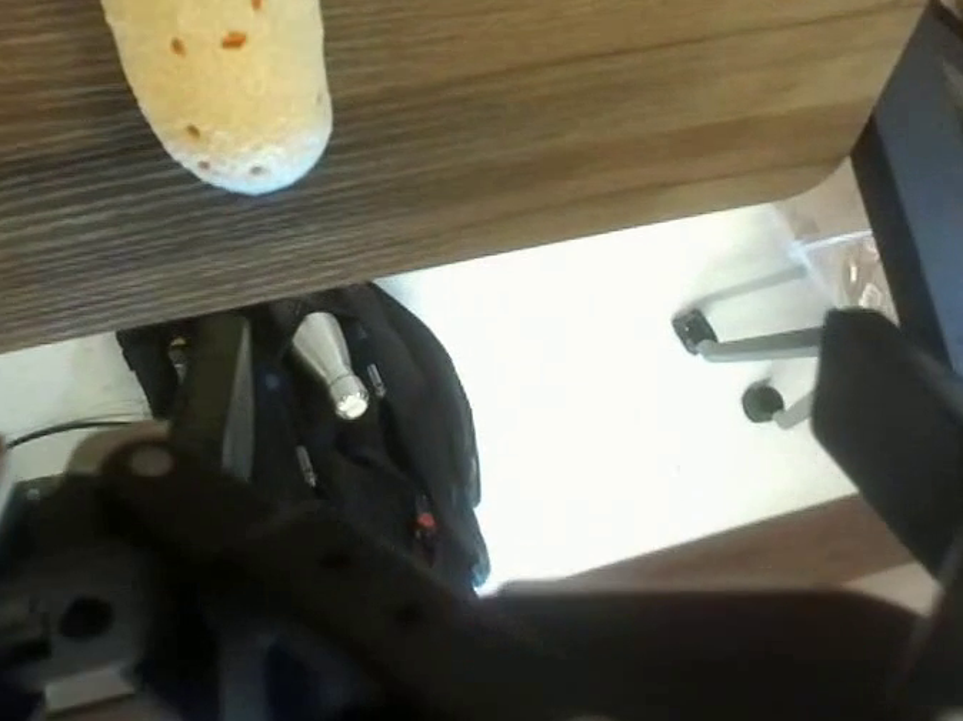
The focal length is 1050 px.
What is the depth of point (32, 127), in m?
0.215
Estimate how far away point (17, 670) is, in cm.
10.0
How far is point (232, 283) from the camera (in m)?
0.267
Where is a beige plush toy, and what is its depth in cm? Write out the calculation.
Location: (210, 3)
Edges: (125, 73), (321, 44)
Span in the image = sqrt((321 - 125)^2 + (73 - 44)^2) = 198 px
True span: about 3.6 cm
Depth = focal length * true span / span in the image = 1050 * 3.6 / 198 = 19.1 cm
